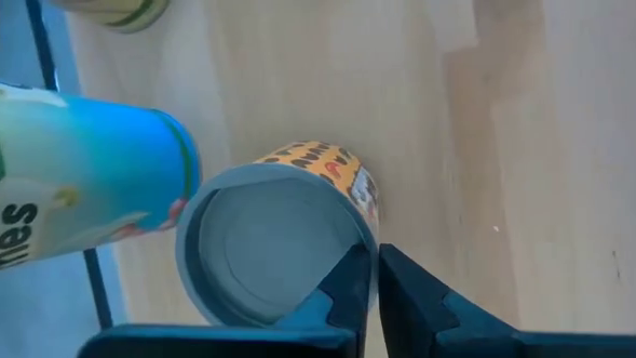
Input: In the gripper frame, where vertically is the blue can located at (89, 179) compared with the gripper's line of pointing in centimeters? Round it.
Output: up 2 cm
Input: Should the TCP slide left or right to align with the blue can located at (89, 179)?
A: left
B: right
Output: A
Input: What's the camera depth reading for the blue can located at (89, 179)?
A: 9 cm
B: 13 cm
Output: B
